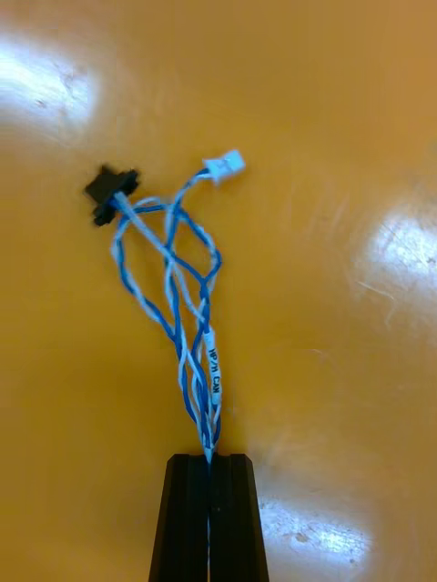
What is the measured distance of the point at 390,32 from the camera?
8.1cm

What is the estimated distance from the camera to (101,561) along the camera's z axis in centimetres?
11.3

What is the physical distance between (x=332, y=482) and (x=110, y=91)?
0.123 m

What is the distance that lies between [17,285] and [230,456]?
0.240 feet

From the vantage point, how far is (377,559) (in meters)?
0.114

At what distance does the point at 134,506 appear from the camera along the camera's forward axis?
109 mm

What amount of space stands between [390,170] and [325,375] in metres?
0.056

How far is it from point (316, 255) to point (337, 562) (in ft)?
0.328

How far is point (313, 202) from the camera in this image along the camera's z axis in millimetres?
89

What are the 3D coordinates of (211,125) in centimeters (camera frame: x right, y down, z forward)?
(0.0, -3.9, 8.5)

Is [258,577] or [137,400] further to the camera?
[137,400]

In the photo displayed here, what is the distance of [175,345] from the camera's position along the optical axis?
0.317 feet

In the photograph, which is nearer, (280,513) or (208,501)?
(208,501)

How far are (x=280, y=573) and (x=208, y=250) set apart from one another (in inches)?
4.21

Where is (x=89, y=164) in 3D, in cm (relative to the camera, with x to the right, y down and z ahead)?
(-2.9, -3.1, 8.6)

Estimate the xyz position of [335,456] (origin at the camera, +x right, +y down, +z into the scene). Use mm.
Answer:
(37, 49, 105)

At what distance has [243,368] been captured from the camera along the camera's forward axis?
0.099m

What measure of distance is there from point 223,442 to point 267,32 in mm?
106

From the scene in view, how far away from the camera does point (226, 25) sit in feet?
0.262

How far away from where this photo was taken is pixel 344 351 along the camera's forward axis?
0.321 ft
